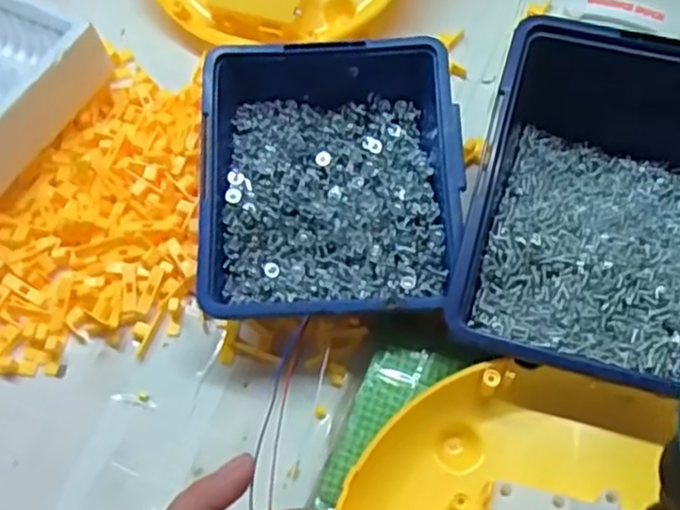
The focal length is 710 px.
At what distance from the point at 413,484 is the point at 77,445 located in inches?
6.18

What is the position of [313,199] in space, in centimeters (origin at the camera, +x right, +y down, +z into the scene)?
(-1.3, -2.7, 34.9)

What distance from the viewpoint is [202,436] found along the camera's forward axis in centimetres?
33.1

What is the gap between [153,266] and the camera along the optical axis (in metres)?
0.36

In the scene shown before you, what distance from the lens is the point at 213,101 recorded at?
0.35 meters

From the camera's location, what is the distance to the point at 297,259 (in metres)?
0.34

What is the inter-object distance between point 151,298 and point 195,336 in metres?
0.03

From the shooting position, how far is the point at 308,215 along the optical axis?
34.4cm

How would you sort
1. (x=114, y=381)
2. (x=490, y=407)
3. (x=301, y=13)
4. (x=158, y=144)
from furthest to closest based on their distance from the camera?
(x=301, y=13) → (x=158, y=144) → (x=114, y=381) → (x=490, y=407)

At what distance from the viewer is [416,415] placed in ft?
0.96

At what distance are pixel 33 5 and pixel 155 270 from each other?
17.0cm

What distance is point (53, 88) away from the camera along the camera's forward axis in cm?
37.8

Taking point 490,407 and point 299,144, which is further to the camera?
point 299,144

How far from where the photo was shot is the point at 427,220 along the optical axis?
0.33m

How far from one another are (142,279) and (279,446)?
11.0cm

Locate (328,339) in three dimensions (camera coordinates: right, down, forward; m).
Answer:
(-0.006, 0.041, 0.345)

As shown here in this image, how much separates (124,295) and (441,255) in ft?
0.52

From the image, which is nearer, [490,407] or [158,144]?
[490,407]

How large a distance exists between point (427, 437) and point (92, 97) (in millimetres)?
269

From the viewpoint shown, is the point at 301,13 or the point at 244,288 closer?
the point at 244,288

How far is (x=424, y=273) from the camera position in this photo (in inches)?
12.81

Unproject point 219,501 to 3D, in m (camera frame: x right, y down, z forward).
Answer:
(-0.042, 0.086, 0.249)

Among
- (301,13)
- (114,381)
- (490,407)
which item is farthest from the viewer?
(301,13)
